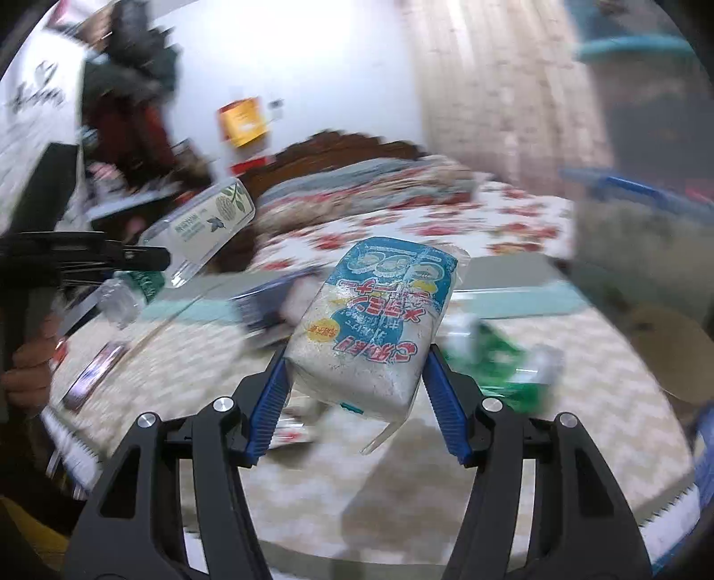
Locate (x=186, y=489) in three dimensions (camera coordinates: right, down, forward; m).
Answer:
(-0.127, 0.151, 0.132)

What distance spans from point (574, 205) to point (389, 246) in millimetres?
584

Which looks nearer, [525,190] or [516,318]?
[516,318]

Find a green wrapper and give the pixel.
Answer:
(504,365)

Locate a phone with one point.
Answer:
(93, 374)

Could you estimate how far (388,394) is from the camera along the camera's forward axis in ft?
0.323

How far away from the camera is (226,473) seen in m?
0.048

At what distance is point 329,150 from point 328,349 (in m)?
2.401

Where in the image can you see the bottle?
(205, 222)

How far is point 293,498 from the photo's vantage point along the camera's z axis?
136mm

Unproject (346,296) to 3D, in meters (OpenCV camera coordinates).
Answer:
(-0.005, 0.004, 0.127)

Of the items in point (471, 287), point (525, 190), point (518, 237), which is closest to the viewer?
point (471, 287)

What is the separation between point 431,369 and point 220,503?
0.088 m

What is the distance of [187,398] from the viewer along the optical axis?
0.225 meters

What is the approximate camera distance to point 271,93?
1.893 m

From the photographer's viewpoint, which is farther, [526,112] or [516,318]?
[526,112]

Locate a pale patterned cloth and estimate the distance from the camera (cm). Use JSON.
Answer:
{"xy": [401, 490], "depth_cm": 13.5}

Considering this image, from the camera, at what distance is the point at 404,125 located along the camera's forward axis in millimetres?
2227

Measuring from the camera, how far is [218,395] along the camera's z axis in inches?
9.03

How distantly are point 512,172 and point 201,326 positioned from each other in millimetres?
1733

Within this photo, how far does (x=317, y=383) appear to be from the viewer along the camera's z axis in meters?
0.110
